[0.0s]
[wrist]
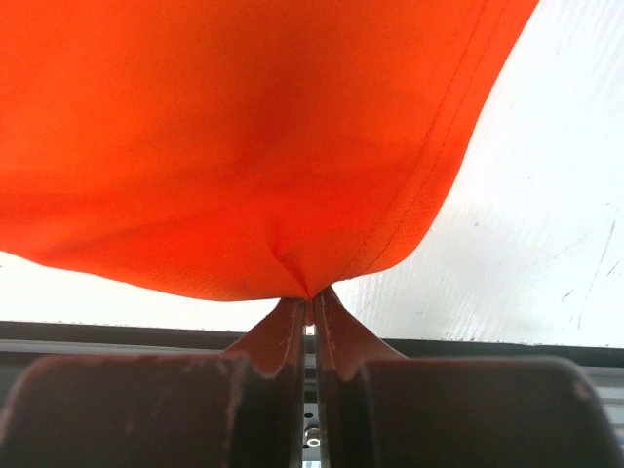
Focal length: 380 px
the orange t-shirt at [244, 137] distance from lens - 14.9 centimetres
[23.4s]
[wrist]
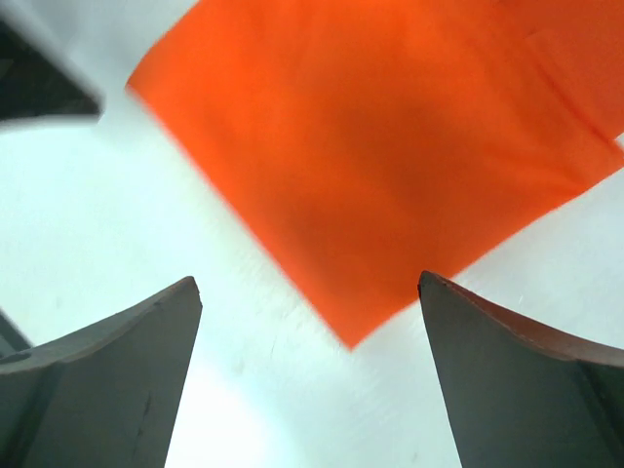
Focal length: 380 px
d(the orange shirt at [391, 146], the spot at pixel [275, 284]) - 11.5 centimetres
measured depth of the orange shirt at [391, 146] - 22.5 centimetres
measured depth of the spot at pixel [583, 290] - 22.2 centimetres
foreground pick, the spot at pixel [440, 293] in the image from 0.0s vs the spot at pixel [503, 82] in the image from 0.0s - the spot at pixel [503, 82] in the image from 0.0s
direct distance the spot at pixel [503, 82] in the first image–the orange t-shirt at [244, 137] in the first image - 10.2 centimetres
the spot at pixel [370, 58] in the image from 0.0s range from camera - 13.5 centimetres
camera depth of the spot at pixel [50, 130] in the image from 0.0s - 14.8 centimetres
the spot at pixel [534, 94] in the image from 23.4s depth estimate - 20.5 centimetres
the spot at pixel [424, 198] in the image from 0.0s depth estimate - 16.1 centimetres
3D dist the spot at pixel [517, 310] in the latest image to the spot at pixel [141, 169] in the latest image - 26.3 centimetres
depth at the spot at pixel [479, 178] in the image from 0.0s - 16.5 centimetres
